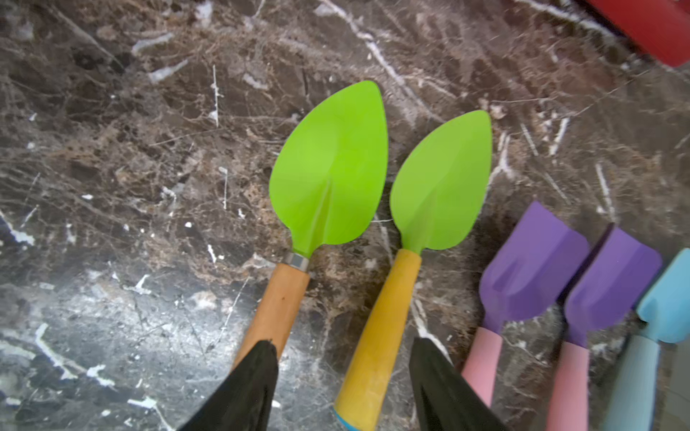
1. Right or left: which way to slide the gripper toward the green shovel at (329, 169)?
left
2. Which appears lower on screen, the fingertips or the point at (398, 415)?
the point at (398, 415)
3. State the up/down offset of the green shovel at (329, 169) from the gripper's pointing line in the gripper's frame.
up 0.041 meters
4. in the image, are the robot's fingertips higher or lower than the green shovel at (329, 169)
lower
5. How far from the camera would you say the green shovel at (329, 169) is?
0.162 meters
